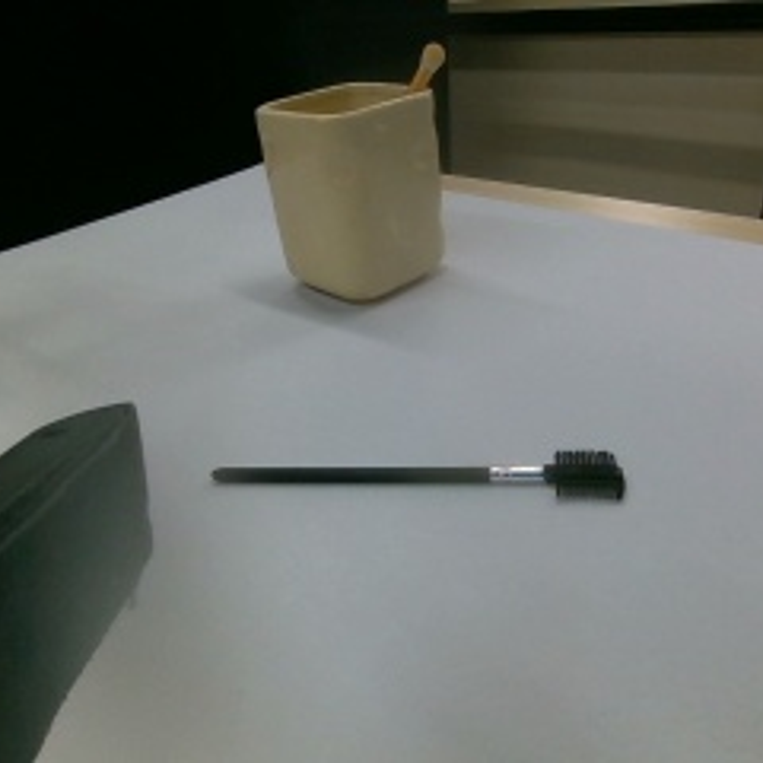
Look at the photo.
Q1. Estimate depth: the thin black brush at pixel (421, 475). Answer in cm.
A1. 27

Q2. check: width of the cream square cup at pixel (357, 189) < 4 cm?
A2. nope

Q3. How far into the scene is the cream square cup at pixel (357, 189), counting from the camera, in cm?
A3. 37

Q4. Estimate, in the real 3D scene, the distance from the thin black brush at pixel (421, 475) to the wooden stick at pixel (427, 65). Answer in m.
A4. 0.24

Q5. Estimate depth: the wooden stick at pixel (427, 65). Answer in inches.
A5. 15

